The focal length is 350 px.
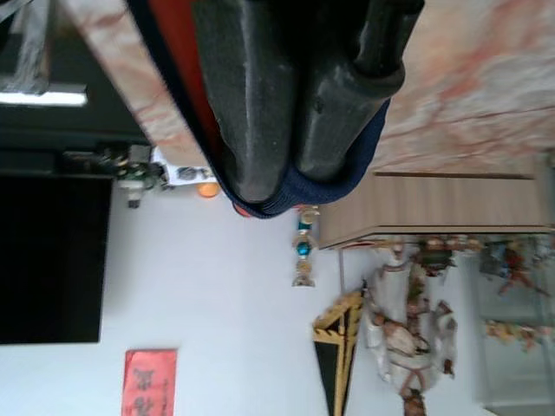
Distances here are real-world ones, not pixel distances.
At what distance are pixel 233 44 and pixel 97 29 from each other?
1.201 ft

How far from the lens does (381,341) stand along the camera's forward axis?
1.387 metres

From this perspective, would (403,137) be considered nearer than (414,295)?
Yes

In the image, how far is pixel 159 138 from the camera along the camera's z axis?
25.93 inches

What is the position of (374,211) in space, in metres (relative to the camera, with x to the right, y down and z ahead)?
(0.285, -0.009, 1.018)

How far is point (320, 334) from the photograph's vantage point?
1478 millimetres

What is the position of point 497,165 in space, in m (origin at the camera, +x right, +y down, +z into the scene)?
(0.560, -0.125, 0.871)

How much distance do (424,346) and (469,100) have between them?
1.109 meters

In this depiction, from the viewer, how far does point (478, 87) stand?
0.485 metres

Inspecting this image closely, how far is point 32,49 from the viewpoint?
359mm

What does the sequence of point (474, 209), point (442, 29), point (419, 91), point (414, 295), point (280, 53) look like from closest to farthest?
point (280, 53) → point (442, 29) → point (419, 91) → point (474, 209) → point (414, 295)

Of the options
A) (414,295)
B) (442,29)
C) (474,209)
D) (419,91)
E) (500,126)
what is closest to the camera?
(442,29)

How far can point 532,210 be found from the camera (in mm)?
1082

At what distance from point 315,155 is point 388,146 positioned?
0.700m

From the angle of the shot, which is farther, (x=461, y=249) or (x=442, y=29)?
(x=461, y=249)

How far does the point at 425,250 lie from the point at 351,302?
18.22 inches

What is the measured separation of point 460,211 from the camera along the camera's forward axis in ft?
3.420

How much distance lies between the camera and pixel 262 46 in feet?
0.254

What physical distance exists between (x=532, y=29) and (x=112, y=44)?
0.460m

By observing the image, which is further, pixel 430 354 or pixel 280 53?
pixel 430 354

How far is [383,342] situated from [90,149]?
132.8 cm

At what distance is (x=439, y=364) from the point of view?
1365 mm

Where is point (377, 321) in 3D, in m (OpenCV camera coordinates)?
(0.400, 0.432, 1.376)
